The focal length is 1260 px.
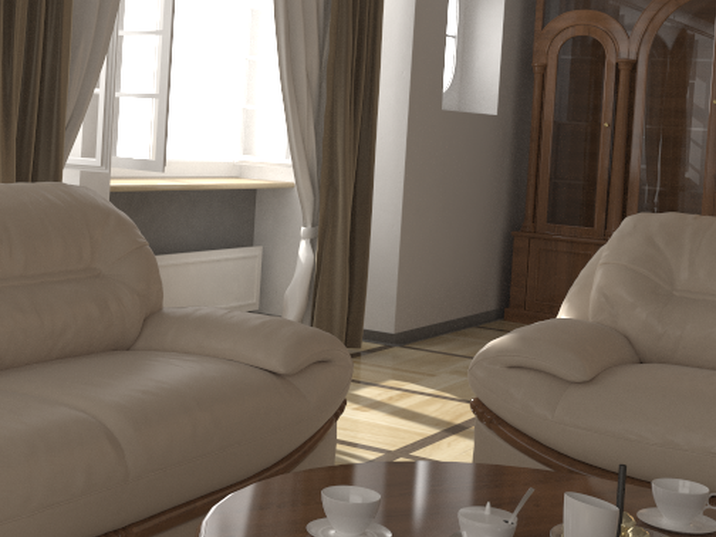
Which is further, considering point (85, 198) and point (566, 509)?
point (85, 198)

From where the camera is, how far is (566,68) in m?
7.62

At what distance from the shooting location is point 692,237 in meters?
4.07

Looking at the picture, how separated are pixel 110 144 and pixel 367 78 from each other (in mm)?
1782

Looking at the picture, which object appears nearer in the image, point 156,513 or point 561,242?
point 156,513

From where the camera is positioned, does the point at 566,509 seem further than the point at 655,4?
No

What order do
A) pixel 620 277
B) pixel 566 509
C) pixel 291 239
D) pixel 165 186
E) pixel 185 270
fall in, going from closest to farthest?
pixel 566 509
pixel 620 277
pixel 165 186
pixel 185 270
pixel 291 239

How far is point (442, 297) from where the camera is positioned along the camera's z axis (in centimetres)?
716

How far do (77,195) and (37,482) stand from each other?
1317mm

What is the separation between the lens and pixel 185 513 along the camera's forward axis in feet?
9.73

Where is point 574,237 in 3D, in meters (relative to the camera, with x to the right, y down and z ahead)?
(1.27, -0.19, 7.61)

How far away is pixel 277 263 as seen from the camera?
696 cm

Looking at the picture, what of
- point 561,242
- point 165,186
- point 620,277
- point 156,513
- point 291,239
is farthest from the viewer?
point 561,242

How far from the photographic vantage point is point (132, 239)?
11.9 feet

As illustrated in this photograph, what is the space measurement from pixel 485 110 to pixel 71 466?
214 inches

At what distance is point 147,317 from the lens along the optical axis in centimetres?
365

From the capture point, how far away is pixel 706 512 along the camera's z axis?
262 cm

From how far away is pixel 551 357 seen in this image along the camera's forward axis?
361 cm

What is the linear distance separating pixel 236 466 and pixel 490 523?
3.55ft

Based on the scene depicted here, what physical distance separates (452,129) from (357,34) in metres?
1.03

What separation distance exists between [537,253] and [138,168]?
10.3 ft

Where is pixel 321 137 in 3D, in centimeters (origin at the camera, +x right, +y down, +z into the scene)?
(-18, -65, 620)

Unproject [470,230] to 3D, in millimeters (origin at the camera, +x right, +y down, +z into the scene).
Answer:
(651, -223, 7421)
